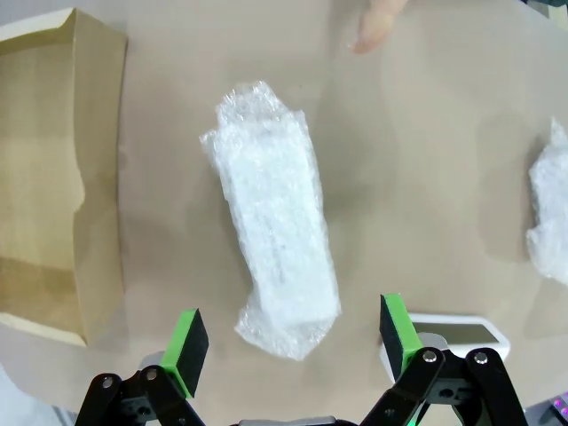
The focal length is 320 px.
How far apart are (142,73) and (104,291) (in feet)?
0.615

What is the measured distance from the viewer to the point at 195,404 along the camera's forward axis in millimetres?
334

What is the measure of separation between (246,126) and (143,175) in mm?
128

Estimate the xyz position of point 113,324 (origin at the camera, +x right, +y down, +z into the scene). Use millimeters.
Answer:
(-184, 113, 297)

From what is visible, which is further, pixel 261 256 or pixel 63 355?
pixel 63 355

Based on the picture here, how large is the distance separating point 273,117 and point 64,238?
0.793 feet

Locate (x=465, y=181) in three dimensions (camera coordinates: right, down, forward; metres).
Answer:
(0.173, -0.035, 0.278)

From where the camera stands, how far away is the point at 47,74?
0.220 metres

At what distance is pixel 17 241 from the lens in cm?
26.0

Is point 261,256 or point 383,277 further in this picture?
point 383,277

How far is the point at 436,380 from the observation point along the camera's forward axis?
8.2 centimetres

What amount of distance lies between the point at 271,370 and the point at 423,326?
16.7 centimetres

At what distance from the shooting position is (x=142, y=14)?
0.715 feet

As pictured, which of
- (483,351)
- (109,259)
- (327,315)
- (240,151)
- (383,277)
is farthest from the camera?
(383,277)

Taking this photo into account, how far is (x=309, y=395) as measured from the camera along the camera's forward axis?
13.33 inches

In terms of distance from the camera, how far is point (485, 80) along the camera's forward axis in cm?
25.1

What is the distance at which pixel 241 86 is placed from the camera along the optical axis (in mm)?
244

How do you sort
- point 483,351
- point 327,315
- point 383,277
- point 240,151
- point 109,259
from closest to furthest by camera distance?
1. point 483,351
2. point 240,151
3. point 327,315
4. point 109,259
5. point 383,277

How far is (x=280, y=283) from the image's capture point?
206mm

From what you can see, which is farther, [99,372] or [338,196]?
[99,372]

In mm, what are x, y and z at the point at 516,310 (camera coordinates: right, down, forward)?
(296, 119, 331)

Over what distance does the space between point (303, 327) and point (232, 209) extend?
95 mm

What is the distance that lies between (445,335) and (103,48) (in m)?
0.385
